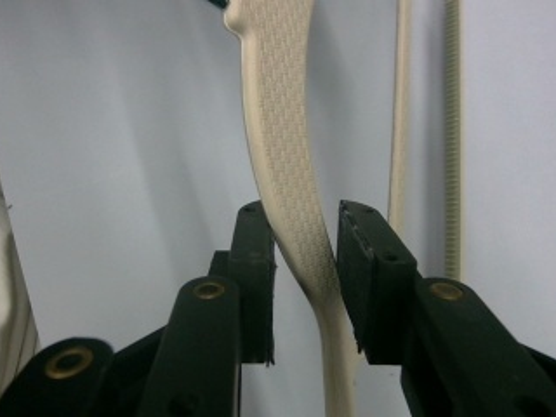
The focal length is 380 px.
**Question:** What depth does the camera see point x=26, y=200 at in cm? Leave out the unit.
**Answer:** 16.6

**Question:** Point x=26, y=200 from point x=13, y=266, distance in cm? Leave out the unit.
**Answer:** 6.3

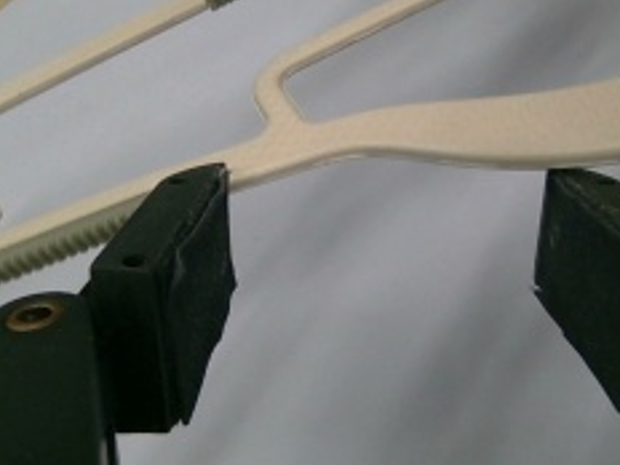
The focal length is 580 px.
**Question:** What depth does the camera see point x=121, y=370 at in cm? Leave out the unit.
**Answer:** 8.0

**Question:** Point x=519, y=383 from point x=599, y=148, distance in cm? Leave out the unit.
**Answer:** 8.2

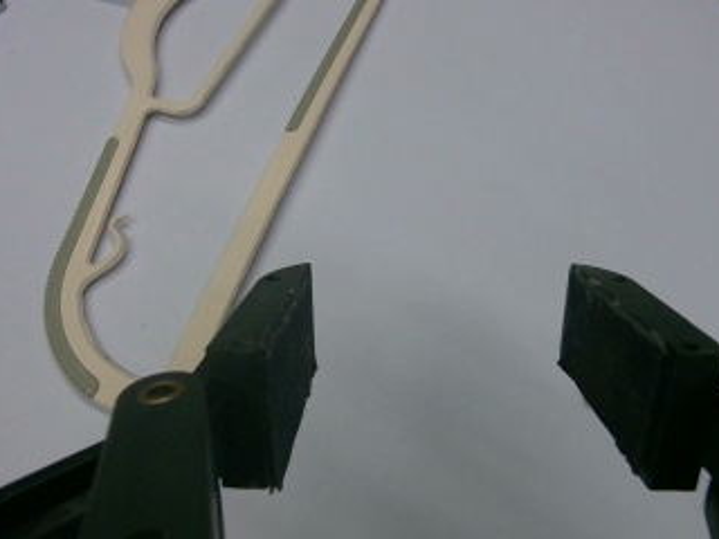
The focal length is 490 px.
**Question:** What depth does the camera see point x=580, y=99 at in cm? Leave out the unit.
**Answer:** 25.9

**Question:** Point x=713, y=412 from point x=225, y=277, distance in cm? Leave out the unit.
**Answer:** 16.8

